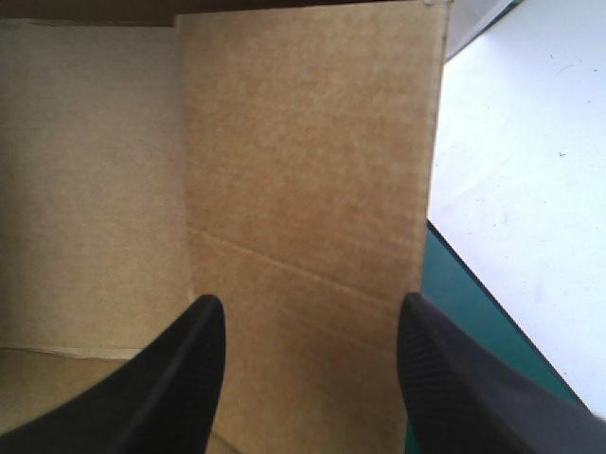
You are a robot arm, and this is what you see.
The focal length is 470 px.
Q: Can you measure the spot at pixel (182, 350) to the spot at pixel (544, 124)?
[A] 0.180 m
[B] 0.100 m
[C] 0.323 m
[D] 0.579 m
A: C
Q: Tell me the distance between the spot at pixel (538, 163) and the spot at pixel (100, 409).
[A] 0.174 m
[B] 0.337 m
A: B
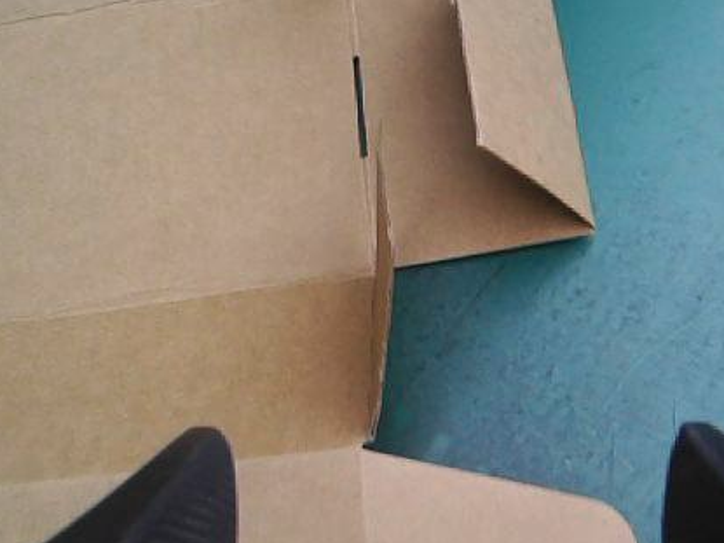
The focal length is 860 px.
Q: Can you measure the box floor near (121, 178) to the spot at pixel (2, 271)?
[A] 0.071 m
[B] 0.033 m
A: A
Q: Tell me the distance between the spot at pixel (231, 283) and the spot at pixel (564, 140).
[A] 0.115 m
[B] 0.170 m
A: B
